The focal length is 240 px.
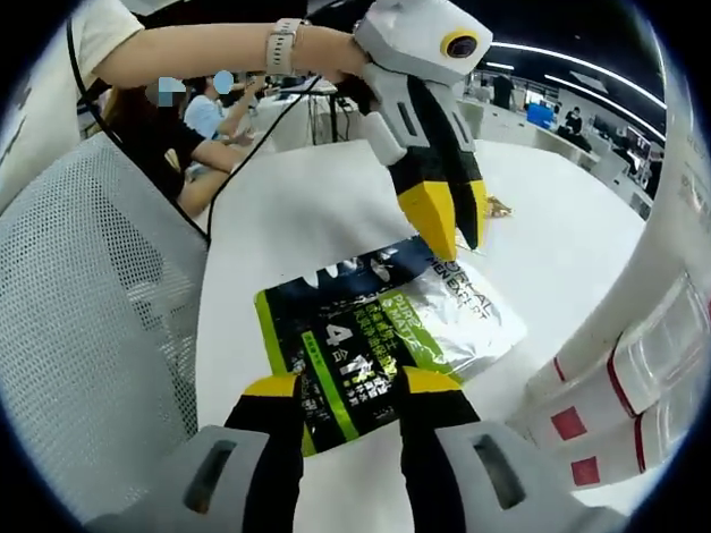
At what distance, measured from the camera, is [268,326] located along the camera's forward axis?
0.481 ft

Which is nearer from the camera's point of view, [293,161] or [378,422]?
[378,422]

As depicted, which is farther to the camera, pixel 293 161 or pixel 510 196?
pixel 293 161

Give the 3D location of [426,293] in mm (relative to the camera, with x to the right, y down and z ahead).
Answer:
(50, 18, 161)

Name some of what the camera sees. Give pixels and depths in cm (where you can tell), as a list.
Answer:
- green-and-silver sachet [379,329]: 14.2 cm
- mesh chair [90,335]

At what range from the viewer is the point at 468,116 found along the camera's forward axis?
2741 mm

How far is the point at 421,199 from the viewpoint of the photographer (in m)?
0.124

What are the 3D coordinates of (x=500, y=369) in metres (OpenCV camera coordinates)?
(0.091, 0.064, 0.120)

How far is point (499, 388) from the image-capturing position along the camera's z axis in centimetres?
11.1

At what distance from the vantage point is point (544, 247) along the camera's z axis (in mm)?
206

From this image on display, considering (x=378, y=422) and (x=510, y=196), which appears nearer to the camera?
(x=378, y=422)

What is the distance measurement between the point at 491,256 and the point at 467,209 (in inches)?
2.87

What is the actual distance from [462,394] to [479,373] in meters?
0.055

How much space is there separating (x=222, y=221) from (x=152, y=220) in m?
0.098

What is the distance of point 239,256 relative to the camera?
0.657 feet

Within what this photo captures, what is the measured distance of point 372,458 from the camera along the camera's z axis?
3.55 inches

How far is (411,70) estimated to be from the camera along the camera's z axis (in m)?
0.115

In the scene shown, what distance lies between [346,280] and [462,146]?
0.417ft
